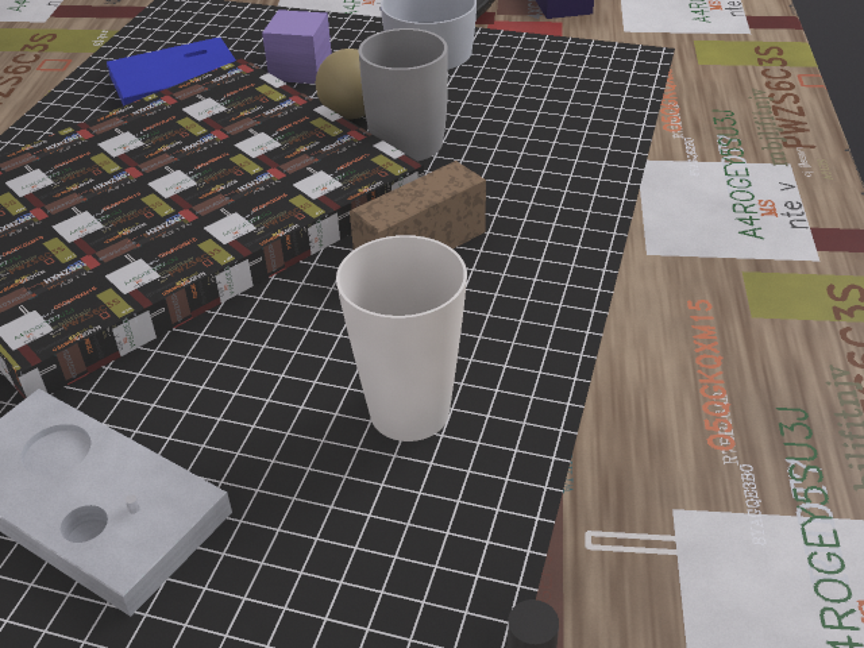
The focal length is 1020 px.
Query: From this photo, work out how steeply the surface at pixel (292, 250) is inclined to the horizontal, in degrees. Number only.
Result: 90
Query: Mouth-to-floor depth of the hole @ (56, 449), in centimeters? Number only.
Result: 0.4
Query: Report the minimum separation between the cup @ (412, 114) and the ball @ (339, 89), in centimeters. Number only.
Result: 0.5
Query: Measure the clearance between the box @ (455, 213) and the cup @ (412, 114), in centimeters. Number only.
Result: 5.5
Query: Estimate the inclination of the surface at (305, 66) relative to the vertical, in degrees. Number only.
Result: 0
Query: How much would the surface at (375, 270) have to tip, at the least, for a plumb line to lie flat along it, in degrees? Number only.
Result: 5
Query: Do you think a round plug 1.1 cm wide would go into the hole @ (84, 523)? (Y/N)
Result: Y
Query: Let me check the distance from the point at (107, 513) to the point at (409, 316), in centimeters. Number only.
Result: 14.3
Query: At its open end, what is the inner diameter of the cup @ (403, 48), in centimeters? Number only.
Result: 4.7
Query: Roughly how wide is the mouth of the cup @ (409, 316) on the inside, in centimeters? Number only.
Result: 4.9
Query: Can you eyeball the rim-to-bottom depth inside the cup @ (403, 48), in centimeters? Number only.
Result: 5.6
